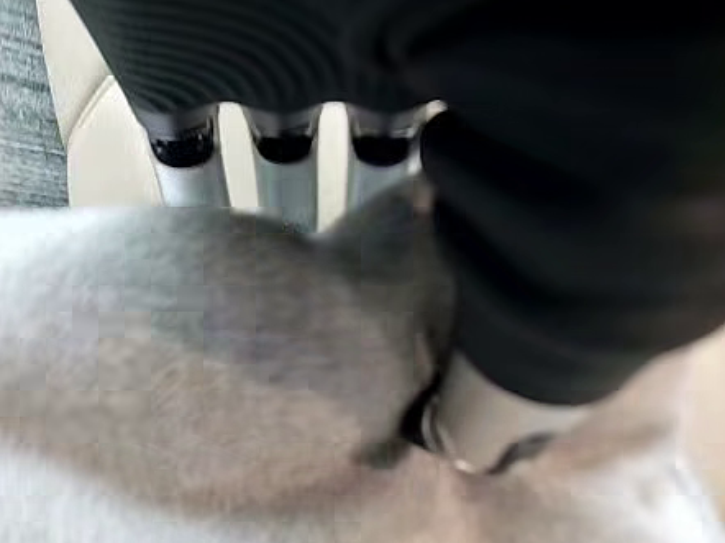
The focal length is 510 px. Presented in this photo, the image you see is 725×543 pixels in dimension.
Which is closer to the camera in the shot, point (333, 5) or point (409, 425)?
point (333, 5)

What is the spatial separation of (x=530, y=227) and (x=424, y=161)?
0.060 feet

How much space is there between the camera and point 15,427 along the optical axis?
8.1 centimetres

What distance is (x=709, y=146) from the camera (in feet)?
0.173

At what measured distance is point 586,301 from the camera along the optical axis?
6.5 centimetres

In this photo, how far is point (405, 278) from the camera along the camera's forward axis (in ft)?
0.340

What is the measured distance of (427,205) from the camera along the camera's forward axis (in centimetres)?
11.1

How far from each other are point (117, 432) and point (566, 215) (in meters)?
0.076

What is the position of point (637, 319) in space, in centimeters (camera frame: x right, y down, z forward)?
(3.5, 0.6, 6.5)

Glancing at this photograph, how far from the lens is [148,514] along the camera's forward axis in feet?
0.264

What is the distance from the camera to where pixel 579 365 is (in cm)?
7.1

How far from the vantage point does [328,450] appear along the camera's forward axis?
9.1 cm

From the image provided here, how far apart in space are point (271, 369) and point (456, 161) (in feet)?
0.159

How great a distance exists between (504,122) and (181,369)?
0.065 metres

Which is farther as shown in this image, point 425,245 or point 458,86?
point 425,245

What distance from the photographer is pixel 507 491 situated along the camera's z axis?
104 millimetres

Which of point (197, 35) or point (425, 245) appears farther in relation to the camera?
point (425, 245)

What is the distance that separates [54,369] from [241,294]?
0.033 m

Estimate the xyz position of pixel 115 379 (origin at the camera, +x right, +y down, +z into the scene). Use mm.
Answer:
(-42, 18, 86)

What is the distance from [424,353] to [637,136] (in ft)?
0.186

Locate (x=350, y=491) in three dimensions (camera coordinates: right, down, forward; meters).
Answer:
(-0.002, 0.041, 0.091)
